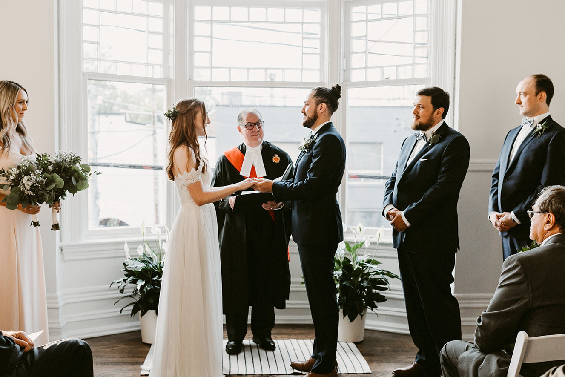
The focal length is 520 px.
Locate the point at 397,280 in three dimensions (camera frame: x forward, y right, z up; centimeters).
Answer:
(452, 98, -78)

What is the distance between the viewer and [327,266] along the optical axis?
127 inches

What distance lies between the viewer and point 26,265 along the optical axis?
3.09m

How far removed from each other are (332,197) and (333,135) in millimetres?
376

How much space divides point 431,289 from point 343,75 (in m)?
2.21

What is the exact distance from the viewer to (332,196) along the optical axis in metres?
3.23

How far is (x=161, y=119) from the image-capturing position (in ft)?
15.0

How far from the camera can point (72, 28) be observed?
4.09m

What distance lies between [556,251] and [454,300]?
1442 millimetres

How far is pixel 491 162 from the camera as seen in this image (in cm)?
395

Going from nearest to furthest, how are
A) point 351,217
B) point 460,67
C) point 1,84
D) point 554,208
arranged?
point 554,208, point 1,84, point 460,67, point 351,217

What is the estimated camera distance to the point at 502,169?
338 cm

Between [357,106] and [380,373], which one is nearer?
[380,373]

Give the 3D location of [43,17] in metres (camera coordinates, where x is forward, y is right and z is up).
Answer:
(3.82, -1.76, 1.26)

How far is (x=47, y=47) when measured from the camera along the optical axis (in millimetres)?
3825

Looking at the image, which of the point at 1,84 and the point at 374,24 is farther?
the point at 374,24

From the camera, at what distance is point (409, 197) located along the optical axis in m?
3.28

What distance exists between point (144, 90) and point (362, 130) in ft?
6.35

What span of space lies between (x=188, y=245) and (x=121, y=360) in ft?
3.82

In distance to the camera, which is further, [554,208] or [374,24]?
[374,24]

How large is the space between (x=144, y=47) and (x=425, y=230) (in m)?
2.83

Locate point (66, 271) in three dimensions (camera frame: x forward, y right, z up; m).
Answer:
(4.12, -1.72, -0.66)

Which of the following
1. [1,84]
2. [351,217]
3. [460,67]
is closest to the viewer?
[1,84]
